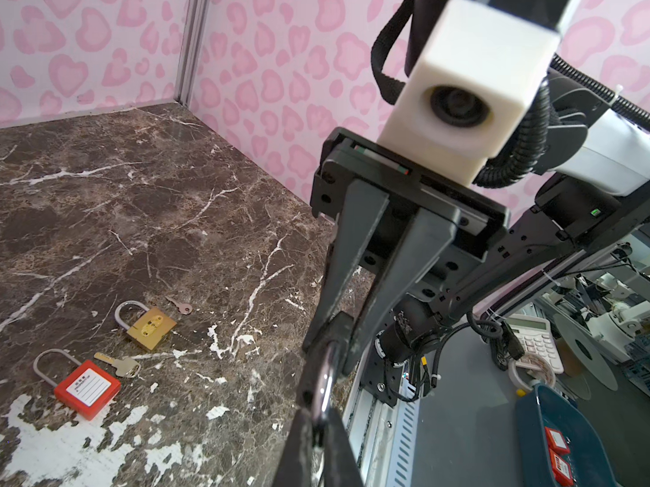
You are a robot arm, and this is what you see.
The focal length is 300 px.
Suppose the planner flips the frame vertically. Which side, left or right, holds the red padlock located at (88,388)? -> left
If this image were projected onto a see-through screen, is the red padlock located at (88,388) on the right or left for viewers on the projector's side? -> left
